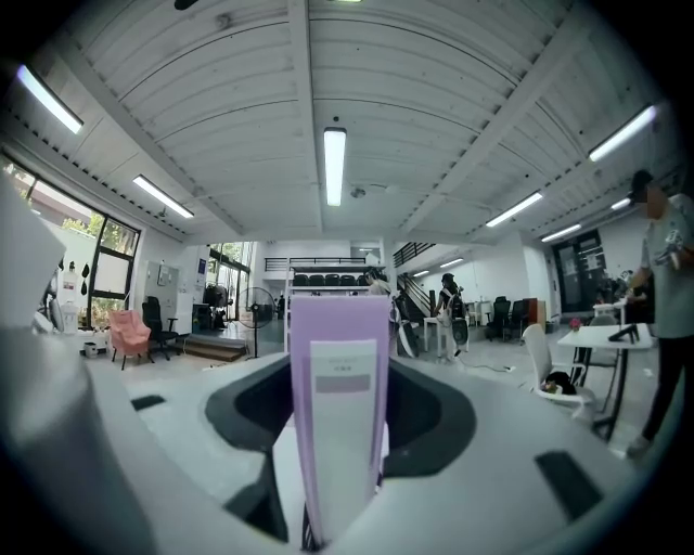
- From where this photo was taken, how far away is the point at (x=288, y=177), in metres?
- 2.08 m
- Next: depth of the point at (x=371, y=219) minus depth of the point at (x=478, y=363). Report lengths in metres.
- 1.24 m
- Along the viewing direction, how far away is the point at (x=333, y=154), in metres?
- 1.36 m
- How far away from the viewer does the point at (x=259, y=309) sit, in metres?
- 3.10 m
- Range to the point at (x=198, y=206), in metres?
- 2.39 m
